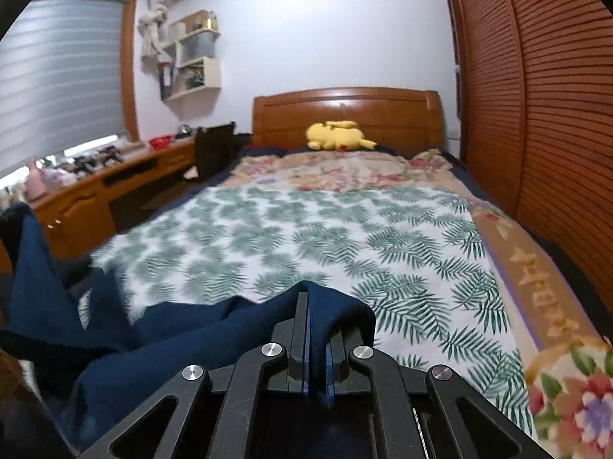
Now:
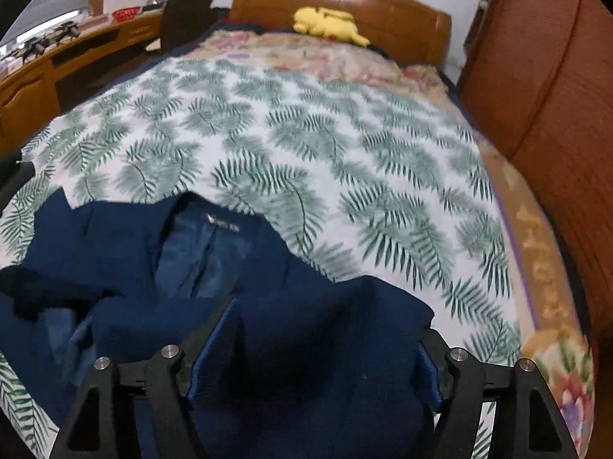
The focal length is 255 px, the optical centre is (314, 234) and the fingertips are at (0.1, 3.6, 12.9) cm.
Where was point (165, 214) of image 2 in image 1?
[221, 311]
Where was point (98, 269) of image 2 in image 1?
[174, 348]
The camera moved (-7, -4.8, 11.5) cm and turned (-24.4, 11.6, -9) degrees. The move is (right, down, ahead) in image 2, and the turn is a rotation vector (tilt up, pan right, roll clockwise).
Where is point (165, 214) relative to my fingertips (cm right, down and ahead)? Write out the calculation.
Same point in image 1: (221, 311)
Lens distortion: too large to triangulate
Depth by eye ≈ 28.4 cm
Right of the camera ≈ -19.0 cm
Down from the camera ≈ -2.6 cm
From the fingertips = (right, down, depth) - fingertips = (-19.0, -2.6, 28.4) - (0.1, 3.6, 12.9) = (-19.1, -6.2, 15.5) cm
If I closed now, would that point be between the fingertips? no
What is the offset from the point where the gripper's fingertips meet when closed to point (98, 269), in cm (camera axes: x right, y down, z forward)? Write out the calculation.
Same point in image 1: (174, 348)
Lens distortion: too large to triangulate
Depth by eye ≈ 21.7 cm
Right of the camera ≈ -25.3 cm
Down from the camera ≈ 4.1 cm
From the fingertips = (right, down, depth) - fingertips = (-25.3, 4.1, 21.7) - (0.1, 3.6, 12.9) = (-25.4, 0.5, 8.8) cm
If I closed now, would that point be between the fingertips? no
